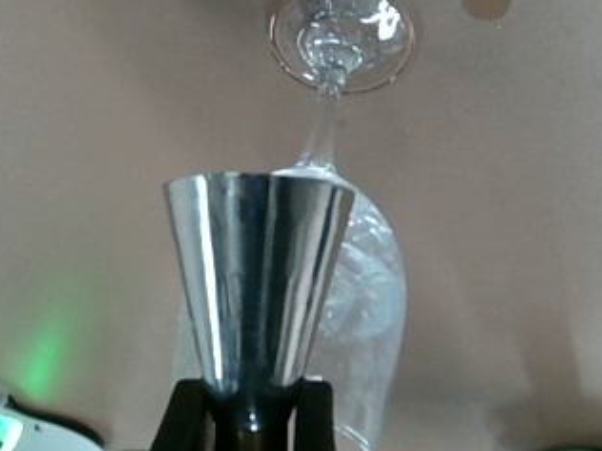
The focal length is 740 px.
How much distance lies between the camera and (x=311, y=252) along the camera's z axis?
5.51 inches

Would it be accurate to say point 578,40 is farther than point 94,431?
No

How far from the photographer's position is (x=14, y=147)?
0.447 m

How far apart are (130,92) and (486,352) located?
333mm

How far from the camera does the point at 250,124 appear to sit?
400 mm

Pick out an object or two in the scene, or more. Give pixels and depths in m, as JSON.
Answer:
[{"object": "small steel jigger cup", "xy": [256, 276], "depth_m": 0.137}]

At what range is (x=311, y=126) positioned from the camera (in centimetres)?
39.4

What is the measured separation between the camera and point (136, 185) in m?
0.459

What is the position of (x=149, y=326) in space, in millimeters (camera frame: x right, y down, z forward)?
(-124, 82, 610)

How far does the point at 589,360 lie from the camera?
0.549 metres

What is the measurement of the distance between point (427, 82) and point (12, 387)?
583 millimetres

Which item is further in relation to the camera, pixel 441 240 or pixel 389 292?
pixel 441 240

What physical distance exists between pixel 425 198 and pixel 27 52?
0.767 feet

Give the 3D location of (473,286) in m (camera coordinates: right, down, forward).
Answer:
(0.114, 0.040, 0.494)

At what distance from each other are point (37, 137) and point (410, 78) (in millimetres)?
225

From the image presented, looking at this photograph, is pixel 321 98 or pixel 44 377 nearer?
pixel 321 98

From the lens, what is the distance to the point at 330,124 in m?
0.389

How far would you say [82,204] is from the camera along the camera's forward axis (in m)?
0.483
